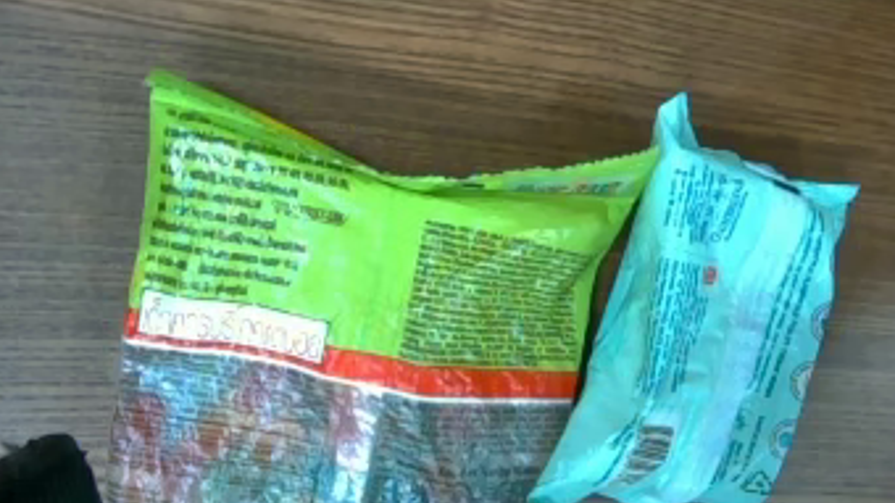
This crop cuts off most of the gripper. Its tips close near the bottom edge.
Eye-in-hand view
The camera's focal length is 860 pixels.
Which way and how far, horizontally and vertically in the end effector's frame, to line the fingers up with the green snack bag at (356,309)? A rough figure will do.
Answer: left by 5 cm / down by 6 cm
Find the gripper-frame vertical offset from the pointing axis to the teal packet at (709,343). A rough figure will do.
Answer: down by 8 cm
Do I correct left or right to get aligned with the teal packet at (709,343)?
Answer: right
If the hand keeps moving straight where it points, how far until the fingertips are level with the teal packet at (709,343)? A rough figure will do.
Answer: 13 cm
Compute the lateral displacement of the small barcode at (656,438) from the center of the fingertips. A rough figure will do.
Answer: right by 4 cm
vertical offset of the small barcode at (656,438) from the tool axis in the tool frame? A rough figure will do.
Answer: down by 10 cm
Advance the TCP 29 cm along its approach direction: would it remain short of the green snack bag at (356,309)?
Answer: no
